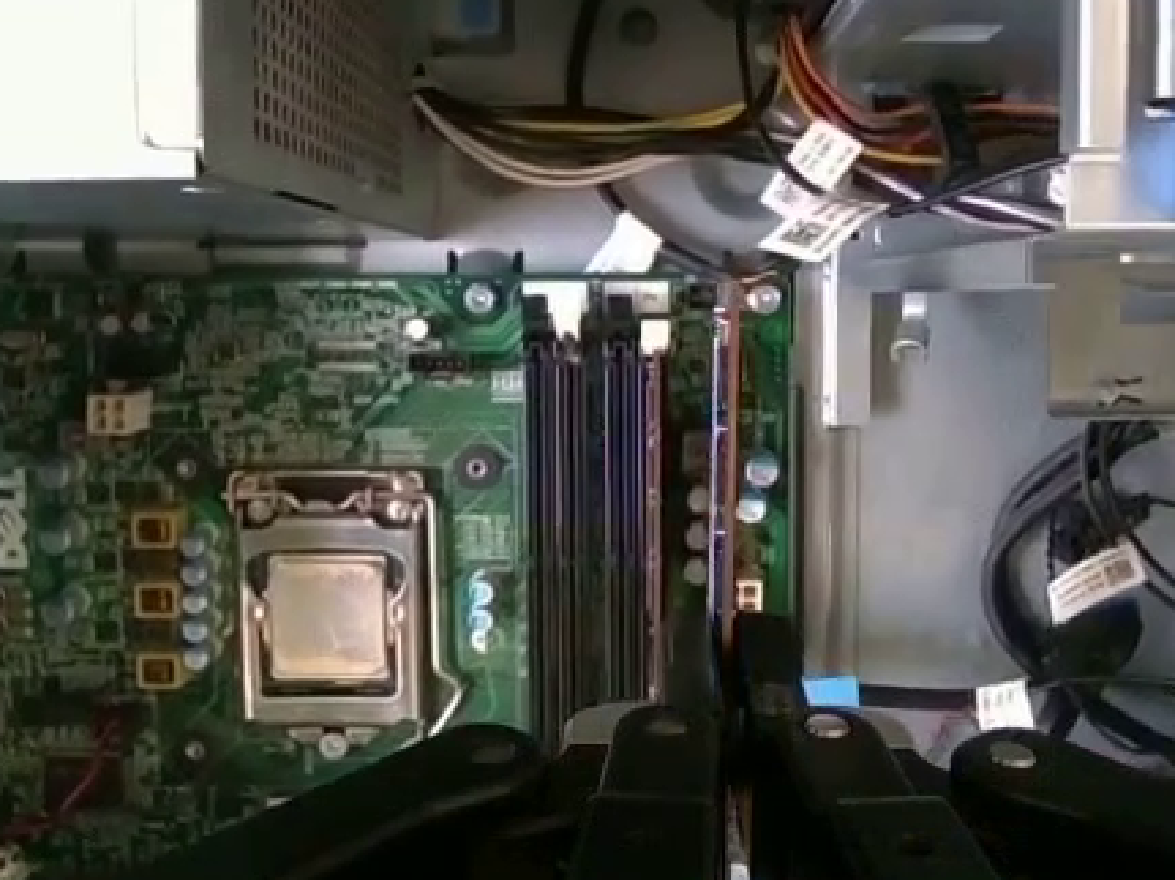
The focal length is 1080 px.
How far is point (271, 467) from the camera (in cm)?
27.7
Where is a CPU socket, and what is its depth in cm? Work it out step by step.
Pixel: (342, 619)
Edge pixels: (334, 473), (353, 726)
Size in pixels = √((353 − 334)² + (726 − 473)²) = 254 px
Physical size ≈ 6.6 cm
Distance from the camera = focal length × physical size / size in pixels = 1080 × 6.6 / 254 = 28.1 cm
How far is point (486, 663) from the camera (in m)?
0.280
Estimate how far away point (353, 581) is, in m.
0.274
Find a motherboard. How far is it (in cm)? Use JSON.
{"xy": [224, 538], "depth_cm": 27.7}
